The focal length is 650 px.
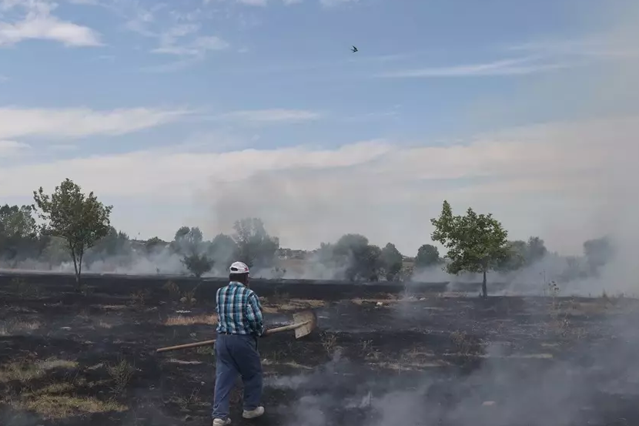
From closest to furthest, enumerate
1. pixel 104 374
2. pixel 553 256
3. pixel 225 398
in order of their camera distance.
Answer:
pixel 225 398
pixel 104 374
pixel 553 256

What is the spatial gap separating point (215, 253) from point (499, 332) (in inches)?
2153

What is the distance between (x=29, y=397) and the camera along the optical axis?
8793mm

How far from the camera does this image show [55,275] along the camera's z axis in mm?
48218

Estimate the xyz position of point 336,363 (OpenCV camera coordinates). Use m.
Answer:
(0.30, 2.88, 12.51)

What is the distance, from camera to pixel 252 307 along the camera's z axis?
809 cm

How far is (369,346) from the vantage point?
48.5 feet

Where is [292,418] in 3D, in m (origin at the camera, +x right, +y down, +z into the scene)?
(-0.35, 2.66, 8.46)

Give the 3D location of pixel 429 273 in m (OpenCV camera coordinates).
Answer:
(11.97, 6.57, 72.22)

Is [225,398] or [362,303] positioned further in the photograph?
[362,303]

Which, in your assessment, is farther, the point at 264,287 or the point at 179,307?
the point at 264,287

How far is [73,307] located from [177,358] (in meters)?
10.7

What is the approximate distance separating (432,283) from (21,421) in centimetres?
4824

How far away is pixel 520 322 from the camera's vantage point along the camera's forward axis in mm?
21530

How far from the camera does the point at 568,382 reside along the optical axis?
1162 cm

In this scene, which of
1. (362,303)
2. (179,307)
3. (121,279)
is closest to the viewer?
(179,307)

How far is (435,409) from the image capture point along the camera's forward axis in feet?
30.7

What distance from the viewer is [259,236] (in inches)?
2762

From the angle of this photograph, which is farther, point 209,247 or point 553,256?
point 209,247

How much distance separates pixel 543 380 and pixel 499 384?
1.06m

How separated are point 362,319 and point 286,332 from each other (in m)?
5.21

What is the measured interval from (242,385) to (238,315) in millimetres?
2706

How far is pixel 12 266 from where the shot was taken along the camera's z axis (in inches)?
2731
